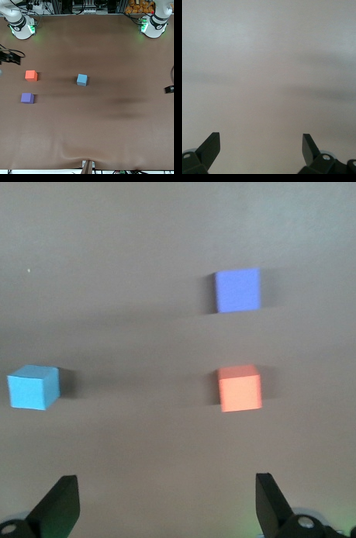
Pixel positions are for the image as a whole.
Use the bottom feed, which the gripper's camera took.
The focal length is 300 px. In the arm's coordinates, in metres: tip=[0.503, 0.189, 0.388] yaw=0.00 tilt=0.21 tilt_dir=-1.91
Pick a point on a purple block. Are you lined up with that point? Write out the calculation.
Purple block: at (237, 290)
Where the gripper would land: (194, 334)
Offset right in the image ≈ 0.066 m
Offset up in the image ≈ 0.080 m
Image right, in the arm's axes = (cos(yaw), sin(yaw)) = (cos(0.00), sin(0.00)) = (1.000, 0.000)
Image up, in the arm's axes = (-sin(yaw), cos(yaw)) = (0.000, 1.000)
Move = offset right * image right + offset up * image up = 0.066 * (1.000, 0.000) + 0.080 * (0.000, 1.000) = (0.066, 0.080) m
Goal = tip + move = (0.503, 0.189) + (0.066, 0.080) = (0.569, 0.269) m
Length of the move = sqrt(0.066^2 + 0.080^2) = 0.104 m
Lined up (within 0.02 m)? 0.104 >= 0.02, so no
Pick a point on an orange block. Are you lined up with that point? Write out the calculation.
Orange block: at (239, 387)
Where the gripper would land: (194, 334)
Offset right in the image ≈ 0.075 m
Offset up in the image ≈ -0.077 m
Image right, in the arm's axes = (cos(yaw), sin(yaw)) = (cos(0.00), sin(0.00)) = (1.000, 0.000)
Image up, in the arm's axes = (-sin(yaw), cos(yaw)) = (0.000, 1.000)
Move = offset right * image right + offset up * image up = 0.075 * (1.000, 0.000) + (-0.077) * (0.000, 1.000) = (0.075, -0.077) m
Goal = tip + move = (0.503, 0.189) + (0.075, -0.077) = (0.578, 0.112) m
Length of the move = sqrt(0.075^2 + (-0.077)^2) = 0.107 m
Lined up (within 0.02 m)? 0.107 >= 0.02, so no
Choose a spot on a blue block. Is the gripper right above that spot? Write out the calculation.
Blue block: at (34, 387)
Where the gripper would land: (194, 334)
Offset right in the image ≈ -0.269 m
Offset up in the image ≈ -0.077 m
Image right, in the arm's axes = (cos(yaw), sin(yaw)) = (cos(0.00), sin(0.00)) = (1.000, 0.000)
Image up, in the arm's axes = (-sin(yaw), cos(yaw)) = (0.000, 1.000)
Move = offset right * image right + offset up * image up = -0.269 * (1.000, 0.000) + (-0.077) * (0.000, 1.000) = (-0.269, -0.077) m
Goal = tip + move = (0.503, 0.189) + (-0.269, -0.077) = (0.234, 0.112) m
Length of the move = sqrt((-0.269)^2 + (-0.077)^2) = 0.280 m
Lined up (within 0.02 m)? 0.280 >= 0.02, so no
